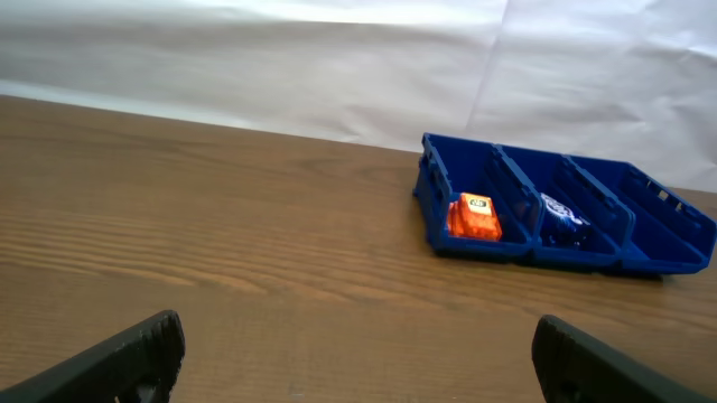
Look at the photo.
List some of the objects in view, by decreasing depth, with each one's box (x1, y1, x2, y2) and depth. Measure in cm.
1. blue plastic bin: [415, 133, 541, 260]; 49.6 cm
2. blue plastic bin: [499, 146, 634, 268]; 48.9 cm
3. blue plastic bin: [570, 156, 716, 274]; 41.8 cm
4. blue snack package: [541, 193, 592, 249]; 40.2 cm
5. orange snack package: [447, 193, 502, 241]; 39.0 cm

